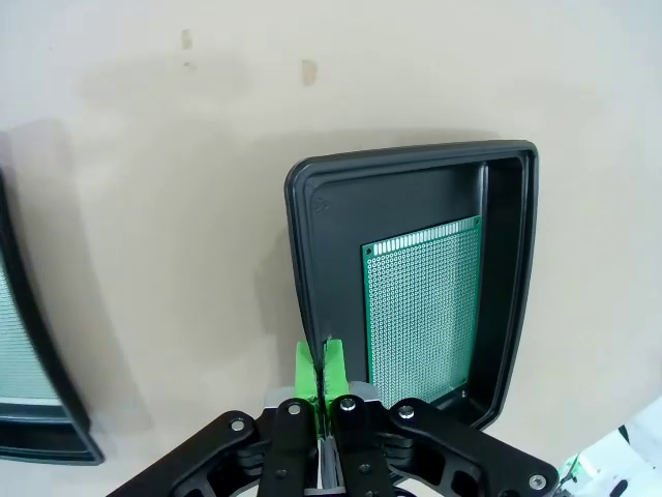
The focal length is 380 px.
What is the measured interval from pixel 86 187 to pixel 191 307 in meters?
0.078

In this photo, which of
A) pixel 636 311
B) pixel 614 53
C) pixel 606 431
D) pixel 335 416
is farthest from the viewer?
pixel 606 431

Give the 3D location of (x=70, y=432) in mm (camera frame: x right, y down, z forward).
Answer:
(-163, 112, 176)

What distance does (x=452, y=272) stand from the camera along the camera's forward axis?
18.4 centimetres

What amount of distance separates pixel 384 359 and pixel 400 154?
0.105m

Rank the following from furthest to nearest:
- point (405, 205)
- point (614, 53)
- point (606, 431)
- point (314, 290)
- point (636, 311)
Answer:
point (606, 431), point (636, 311), point (614, 53), point (405, 205), point (314, 290)

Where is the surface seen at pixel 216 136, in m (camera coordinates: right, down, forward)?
(-0.050, -0.052, 0.154)

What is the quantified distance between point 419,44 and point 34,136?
0.191 meters

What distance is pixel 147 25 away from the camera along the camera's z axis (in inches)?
5.10

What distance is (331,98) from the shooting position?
0.161 meters

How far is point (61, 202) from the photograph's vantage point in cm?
14.4

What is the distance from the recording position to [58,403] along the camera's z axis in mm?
176

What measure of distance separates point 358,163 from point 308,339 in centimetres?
6.6

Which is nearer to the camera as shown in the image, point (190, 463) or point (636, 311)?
point (190, 463)

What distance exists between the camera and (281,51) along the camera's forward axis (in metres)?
0.148

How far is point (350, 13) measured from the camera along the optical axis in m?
0.149

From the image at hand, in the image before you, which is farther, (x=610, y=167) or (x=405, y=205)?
(x=610, y=167)

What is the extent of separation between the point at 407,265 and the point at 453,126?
0.076 metres

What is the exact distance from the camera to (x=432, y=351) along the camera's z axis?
0.197 m

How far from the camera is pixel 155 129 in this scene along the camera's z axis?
14.7cm

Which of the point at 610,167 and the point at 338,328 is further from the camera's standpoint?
the point at 610,167

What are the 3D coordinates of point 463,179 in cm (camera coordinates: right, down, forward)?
(6.5, -3.6, 17.1)

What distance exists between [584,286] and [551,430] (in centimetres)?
16.8
